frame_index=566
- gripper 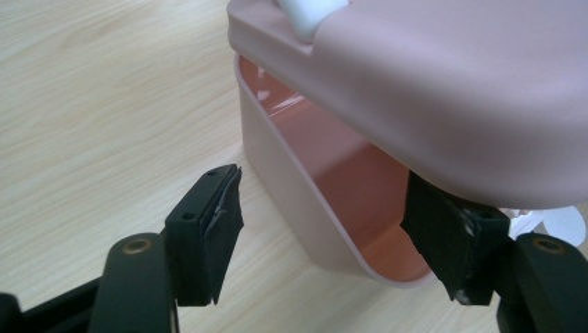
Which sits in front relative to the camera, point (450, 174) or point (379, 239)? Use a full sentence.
Checking point (450, 174) against point (379, 239), the one with less depth is point (450, 174).
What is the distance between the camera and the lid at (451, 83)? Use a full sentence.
In camera coordinates, the lid at (451, 83) has a depth of 6.3 centimeters.
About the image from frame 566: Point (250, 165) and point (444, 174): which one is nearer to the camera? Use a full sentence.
Of point (250, 165) and point (444, 174), the lower depth value goes to point (444, 174).
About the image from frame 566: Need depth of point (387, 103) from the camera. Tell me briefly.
Measured from the camera, point (387, 103) is 7.4 centimeters away.
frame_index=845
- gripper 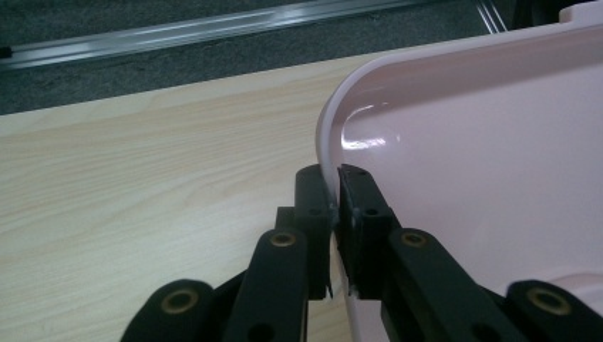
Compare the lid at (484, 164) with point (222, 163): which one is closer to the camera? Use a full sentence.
From the camera's viewpoint, the closer of the lid at (484, 164) and point (222, 163) is the lid at (484, 164).
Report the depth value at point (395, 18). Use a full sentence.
Relative to the camera, point (395, 18) sits at a depth of 121.5 centimeters.
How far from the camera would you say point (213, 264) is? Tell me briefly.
From the lens, point (213, 264) is about 25.5 centimeters away.
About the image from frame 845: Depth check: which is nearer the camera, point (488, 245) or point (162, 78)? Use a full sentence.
The nearer to the camera, of point (488, 245) and point (162, 78), is point (488, 245).
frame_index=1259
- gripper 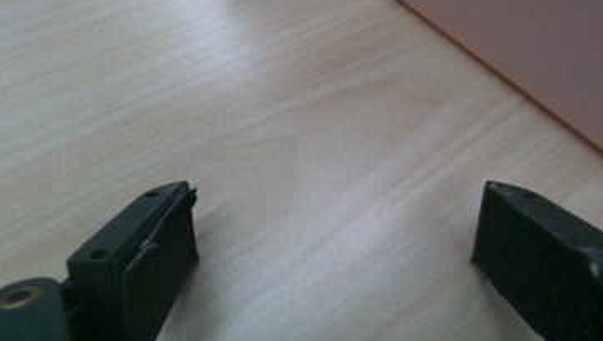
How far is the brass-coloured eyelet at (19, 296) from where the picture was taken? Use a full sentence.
From the lens, the brass-coloured eyelet at (19, 296) is about 5.8 centimeters away.
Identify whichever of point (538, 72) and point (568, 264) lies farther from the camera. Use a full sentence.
Between point (568, 264) and point (538, 72), the one that lies farther from the camera is point (538, 72).
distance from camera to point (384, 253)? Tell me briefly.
Point (384, 253) lies at roughly 10.4 centimeters from the camera.
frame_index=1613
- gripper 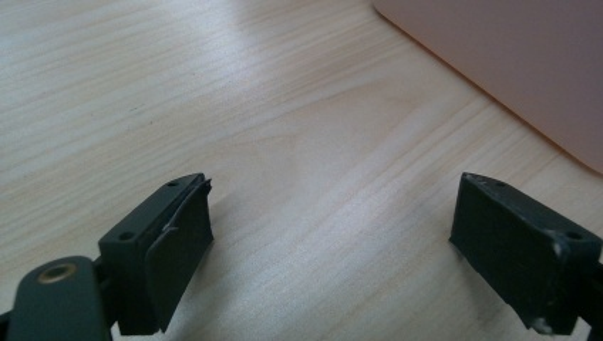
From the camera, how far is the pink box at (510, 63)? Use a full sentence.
In this image, the depth of the pink box at (510, 63) is roughly 11.5 centimeters.
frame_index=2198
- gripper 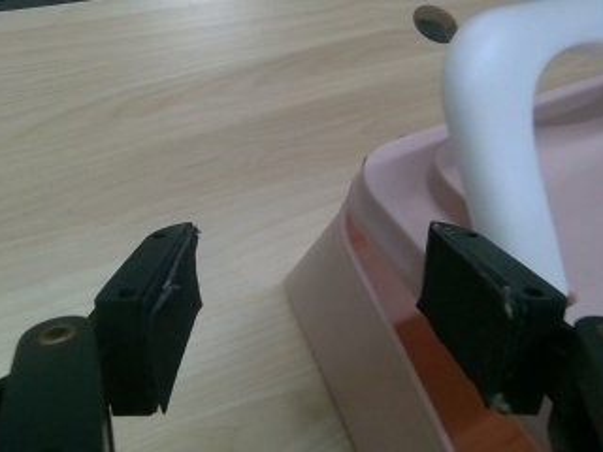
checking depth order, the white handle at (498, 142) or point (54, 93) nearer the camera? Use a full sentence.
Between the white handle at (498, 142) and point (54, 93), the one that comes first in depth is the white handle at (498, 142).
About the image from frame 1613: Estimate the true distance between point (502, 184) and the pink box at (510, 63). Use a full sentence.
The 3D distance between point (502, 184) and the pink box at (510, 63) comes to 6.2 centimeters.
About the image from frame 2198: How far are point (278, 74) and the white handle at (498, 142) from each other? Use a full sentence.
The 3D distance between point (278, 74) and the white handle at (498, 142) comes to 25.3 centimeters.
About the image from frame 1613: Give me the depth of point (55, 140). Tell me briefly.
Point (55, 140) lies at roughly 12.0 centimeters from the camera.
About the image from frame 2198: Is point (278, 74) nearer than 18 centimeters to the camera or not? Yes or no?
No
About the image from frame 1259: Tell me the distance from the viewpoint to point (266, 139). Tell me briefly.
Point (266, 139) is at a depth of 12.3 centimeters.
